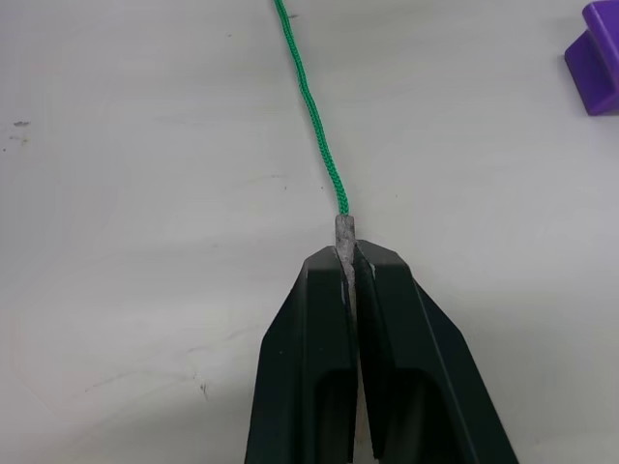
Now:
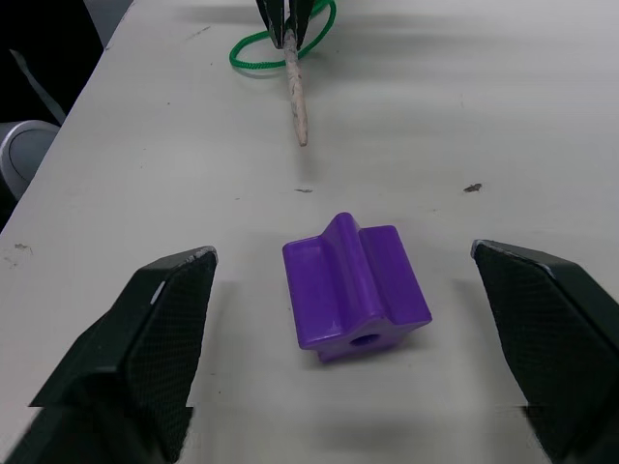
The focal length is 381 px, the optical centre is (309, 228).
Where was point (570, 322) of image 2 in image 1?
on the gripper
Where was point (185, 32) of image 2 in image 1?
out of view
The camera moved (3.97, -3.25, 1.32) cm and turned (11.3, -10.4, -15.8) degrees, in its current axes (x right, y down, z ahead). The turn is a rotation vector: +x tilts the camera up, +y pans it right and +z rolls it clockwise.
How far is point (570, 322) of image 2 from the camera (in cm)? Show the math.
Same point in image 1: it moves with the camera, so can't triangulate
Estimated depth ≈ 6.5 cm
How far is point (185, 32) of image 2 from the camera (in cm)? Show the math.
Same point in image 1: out of view, so can't triangulate
Estimated depth ≈ 20.7 cm
